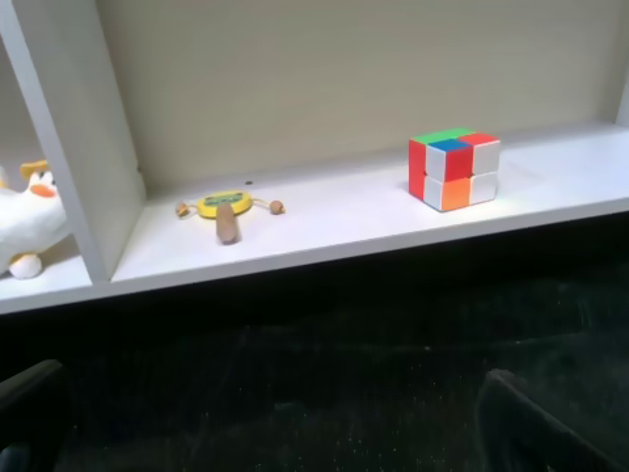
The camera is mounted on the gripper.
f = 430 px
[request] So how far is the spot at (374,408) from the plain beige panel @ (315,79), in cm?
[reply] 32.3 cm
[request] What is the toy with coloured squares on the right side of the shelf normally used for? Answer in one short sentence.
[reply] It is a puzzle that people twist to match up the colours.
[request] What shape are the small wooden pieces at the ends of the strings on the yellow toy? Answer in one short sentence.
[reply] They are round, like little balls.
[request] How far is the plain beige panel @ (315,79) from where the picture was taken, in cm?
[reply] 44.9 cm
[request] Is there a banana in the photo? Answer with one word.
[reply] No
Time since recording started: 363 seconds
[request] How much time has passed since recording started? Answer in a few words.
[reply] 363 seconds
